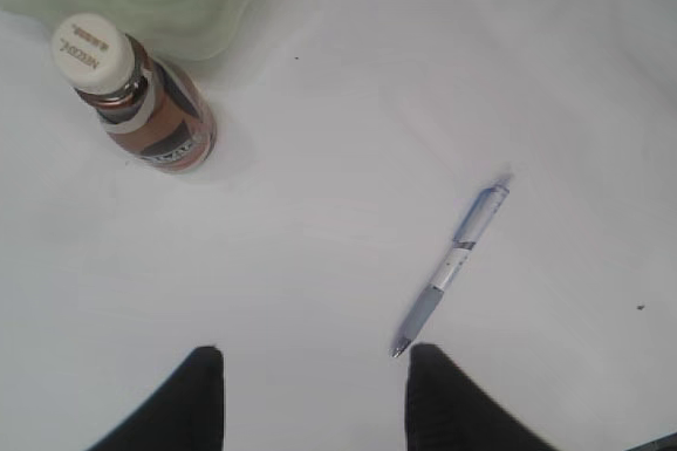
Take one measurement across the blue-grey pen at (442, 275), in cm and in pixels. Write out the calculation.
Physical size ~ 14.9 cm
Opposite edges: (392, 356), (505, 175)
Apparent size = sqrt((505 - 392)**2 + (356 - 175)**2) = 213 px
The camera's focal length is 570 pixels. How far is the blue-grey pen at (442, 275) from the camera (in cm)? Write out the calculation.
Distance = focal length * physical size / apparent size = 570 * 14.9 / 213 = 39.9 cm
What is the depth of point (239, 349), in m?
0.403
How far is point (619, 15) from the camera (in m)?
0.408
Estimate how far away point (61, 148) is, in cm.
41.3
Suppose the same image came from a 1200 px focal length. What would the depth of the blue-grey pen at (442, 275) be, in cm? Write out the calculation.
Distance = focal length * physical size / apparent size = 1200 * 14.9 / 213 = 83.9 cm
